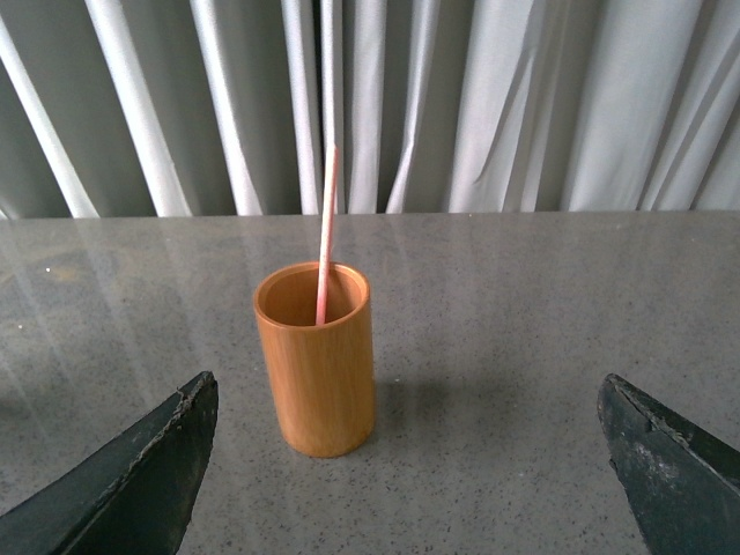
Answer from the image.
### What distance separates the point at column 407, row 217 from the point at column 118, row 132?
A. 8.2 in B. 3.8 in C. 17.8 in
C

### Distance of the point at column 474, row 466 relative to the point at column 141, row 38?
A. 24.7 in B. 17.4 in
A

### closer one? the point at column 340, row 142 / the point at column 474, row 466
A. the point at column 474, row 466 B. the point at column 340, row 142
A

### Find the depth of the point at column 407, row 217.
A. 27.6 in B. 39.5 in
A

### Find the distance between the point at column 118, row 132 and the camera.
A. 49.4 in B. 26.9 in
B

